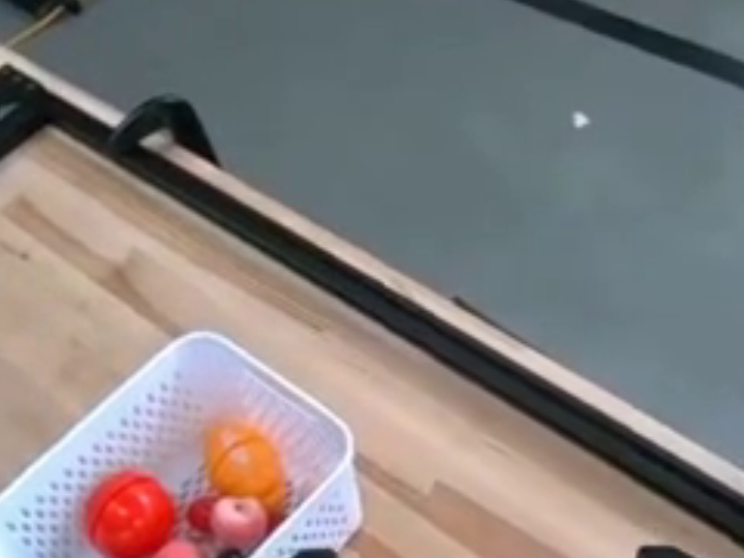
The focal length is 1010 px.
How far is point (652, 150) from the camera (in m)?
2.01
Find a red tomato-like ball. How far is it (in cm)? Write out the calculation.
Pixel: (131, 509)
Opposite edges: (85, 516), (172, 516)
Size in pixels = 172 - 85 = 87 px
True size: about 5.2 cm
Distance from the camera = focal length * true size / size in pixels = 1010 * 5.2 / 87 = 60.4 cm
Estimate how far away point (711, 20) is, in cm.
220.3
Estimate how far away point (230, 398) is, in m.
0.65
